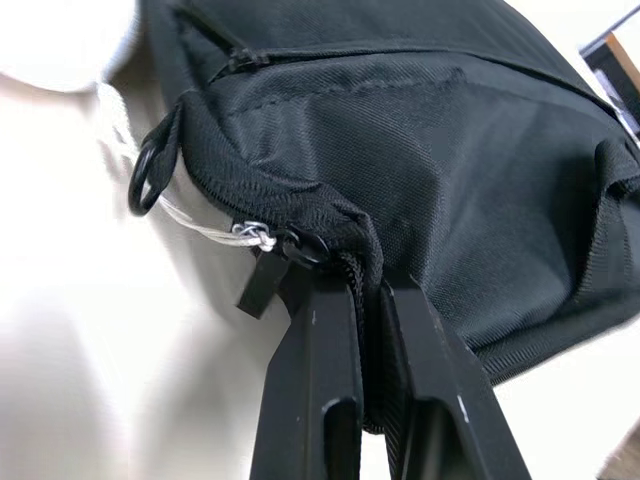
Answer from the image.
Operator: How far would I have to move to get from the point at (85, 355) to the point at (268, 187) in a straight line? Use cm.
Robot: around 6.9 cm
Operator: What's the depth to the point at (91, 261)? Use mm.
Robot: around 113 mm
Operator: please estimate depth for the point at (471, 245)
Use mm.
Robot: around 116 mm
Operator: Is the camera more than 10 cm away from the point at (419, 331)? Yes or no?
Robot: no
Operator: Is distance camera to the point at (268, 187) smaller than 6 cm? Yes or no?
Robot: no
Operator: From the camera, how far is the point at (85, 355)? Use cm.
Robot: around 10.4 cm
